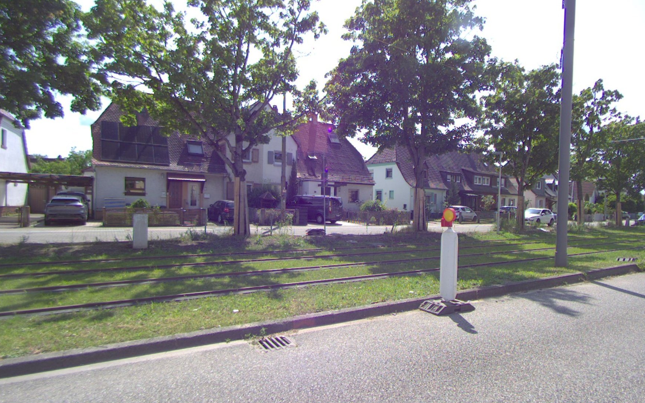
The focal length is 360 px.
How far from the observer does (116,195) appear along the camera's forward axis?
918 inches

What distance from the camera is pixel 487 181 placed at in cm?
4928

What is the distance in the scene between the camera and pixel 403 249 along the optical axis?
12611 mm

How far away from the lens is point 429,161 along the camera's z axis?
145ft

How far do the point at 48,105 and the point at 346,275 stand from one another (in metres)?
11.7

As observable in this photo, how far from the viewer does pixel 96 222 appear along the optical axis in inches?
766

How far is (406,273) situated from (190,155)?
2318 cm

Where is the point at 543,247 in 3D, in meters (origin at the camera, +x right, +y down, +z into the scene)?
(8.80, 1.76, 14.41)

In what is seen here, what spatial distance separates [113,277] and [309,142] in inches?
1130

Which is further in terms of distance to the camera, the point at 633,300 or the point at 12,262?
the point at 12,262

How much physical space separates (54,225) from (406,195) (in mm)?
30774

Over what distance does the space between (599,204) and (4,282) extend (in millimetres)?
83937

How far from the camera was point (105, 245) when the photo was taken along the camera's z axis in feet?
35.6

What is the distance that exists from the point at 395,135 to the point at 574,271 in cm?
1450

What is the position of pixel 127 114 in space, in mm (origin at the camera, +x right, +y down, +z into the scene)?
(-8029, -3428, 15010)

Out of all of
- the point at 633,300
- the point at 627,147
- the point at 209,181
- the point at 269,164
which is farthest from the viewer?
the point at 627,147

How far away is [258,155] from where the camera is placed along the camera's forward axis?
2954 centimetres

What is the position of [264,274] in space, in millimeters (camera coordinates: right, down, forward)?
(-1278, 1525, 7906)

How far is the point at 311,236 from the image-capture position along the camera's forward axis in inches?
571

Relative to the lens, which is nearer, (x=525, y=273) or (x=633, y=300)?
(x=633, y=300)

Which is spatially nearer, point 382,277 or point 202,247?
point 382,277

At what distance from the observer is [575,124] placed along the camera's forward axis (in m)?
29.3

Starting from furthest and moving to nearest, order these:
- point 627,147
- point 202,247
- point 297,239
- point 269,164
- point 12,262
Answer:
1. point 627,147
2. point 269,164
3. point 297,239
4. point 202,247
5. point 12,262
